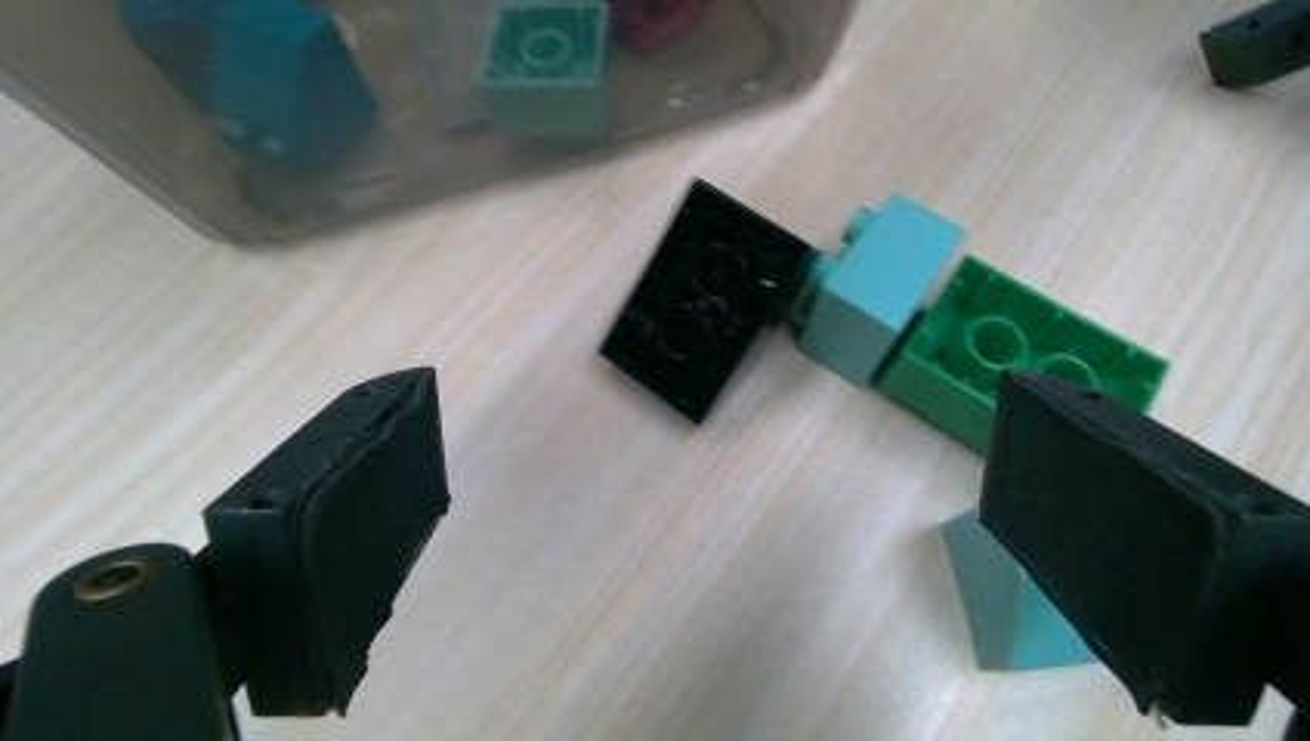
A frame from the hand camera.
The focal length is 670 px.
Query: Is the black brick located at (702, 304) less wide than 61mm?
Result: Yep
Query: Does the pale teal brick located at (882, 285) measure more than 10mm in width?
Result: Yep
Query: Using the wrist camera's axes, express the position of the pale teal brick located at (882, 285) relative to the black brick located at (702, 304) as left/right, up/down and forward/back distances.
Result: Right by 38mm, up by 3mm, back by 13mm
